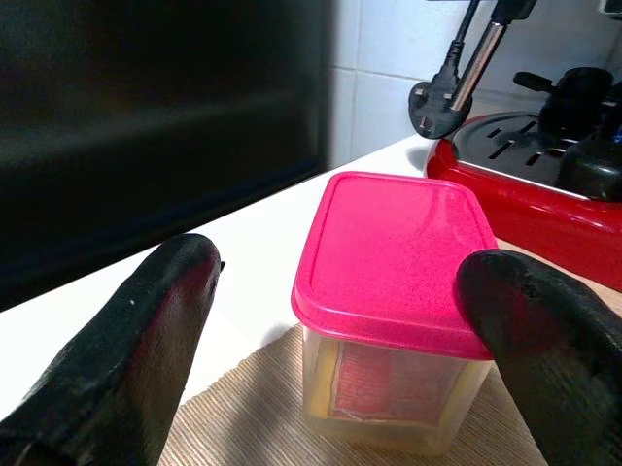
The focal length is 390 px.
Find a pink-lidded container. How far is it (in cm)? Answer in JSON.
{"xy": [398, 364], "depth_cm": 11.0}
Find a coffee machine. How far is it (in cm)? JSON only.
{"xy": [542, 172], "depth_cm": 25.0}
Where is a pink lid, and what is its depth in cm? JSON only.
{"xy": [390, 240], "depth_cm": 13.4}
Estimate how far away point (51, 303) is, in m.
0.201
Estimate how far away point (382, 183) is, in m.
0.171
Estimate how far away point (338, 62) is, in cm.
52.9
